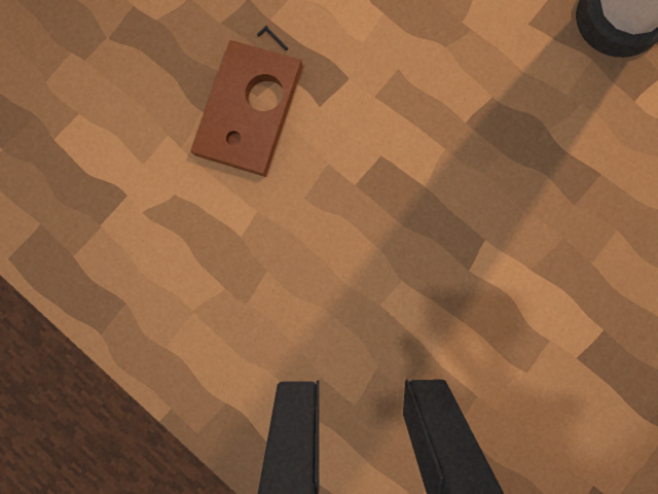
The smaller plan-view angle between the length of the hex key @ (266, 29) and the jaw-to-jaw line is 47°.
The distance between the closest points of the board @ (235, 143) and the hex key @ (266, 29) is 1.2 cm.
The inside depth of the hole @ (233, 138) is 0.7 cm.
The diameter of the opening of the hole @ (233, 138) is 1.5 cm.
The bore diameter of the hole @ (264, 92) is 4.0 cm.
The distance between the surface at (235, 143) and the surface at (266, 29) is 13.0 cm.
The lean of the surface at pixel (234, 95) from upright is 90°.
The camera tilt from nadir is 5°.
